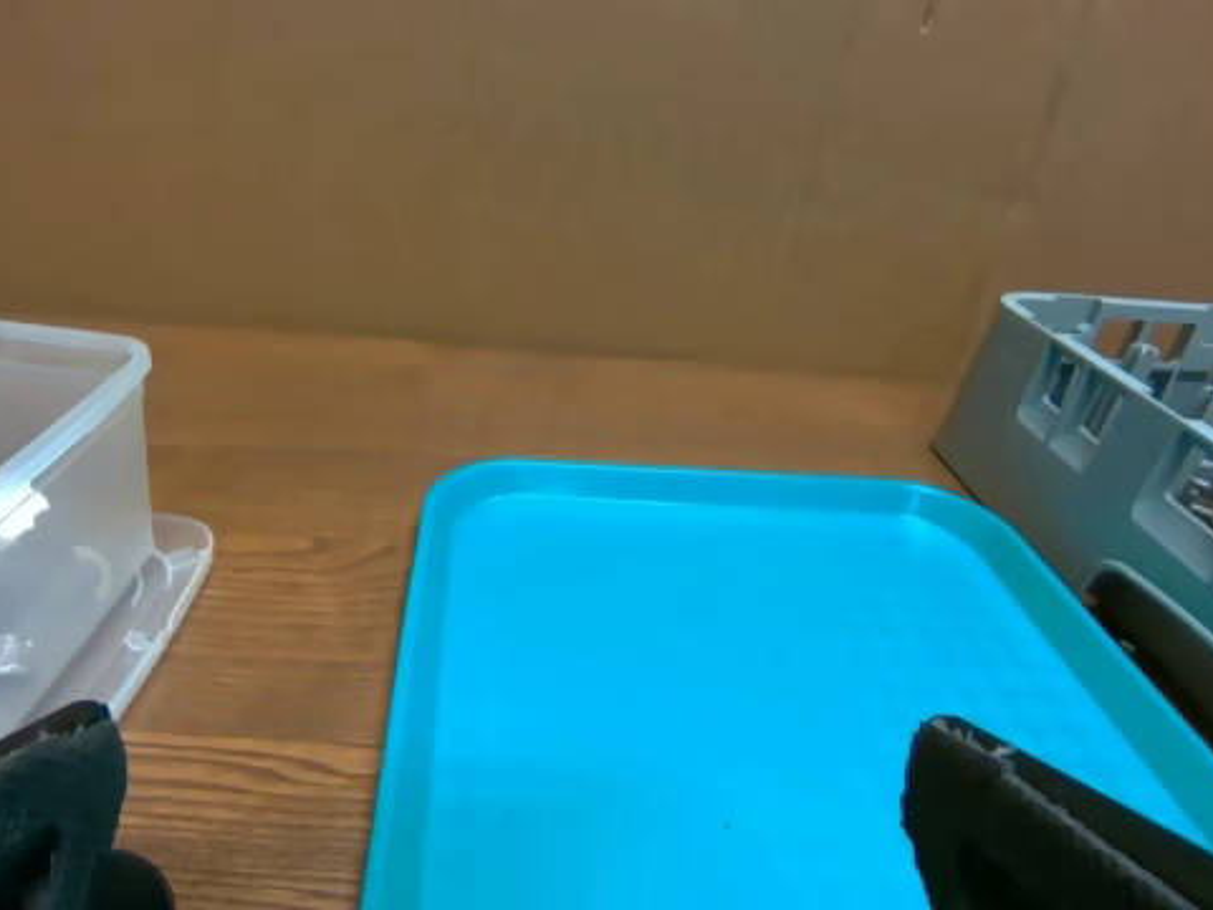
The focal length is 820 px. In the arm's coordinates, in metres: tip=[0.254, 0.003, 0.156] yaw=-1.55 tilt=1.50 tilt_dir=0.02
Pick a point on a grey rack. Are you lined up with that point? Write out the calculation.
Grey rack: at (1118, 405)
Where the gripper would land, going straight down: below the image
Gap right in the image ≈ 0.289 m
Gap up in the image ≈ 0.278 m
Image right, in the arm's axes = (cos(yaw), sin(yaw)) = (cos(-1.55), sin(-1.55)) = (0.021, -1.000)
Image up, in the arm's axes = (-sin(yaw), cos(yaw)) = (1.000, 0.021)
Move = gap right * image right + gap up * image up = 0.289 * (0.021, -1.000) + 0.278 * (1.000, 0.021) = (0.284, -0.283) m
Target = tip + move = (0.254, 0.003) + (0.284, -0.283) = (0.538, -0.280) m
Distance to move = sqrt(0.284^2 + (-0.283)^2) = 0.401 m
Lined up (within 0.02 m)? 0.401 >= 0.02, so no
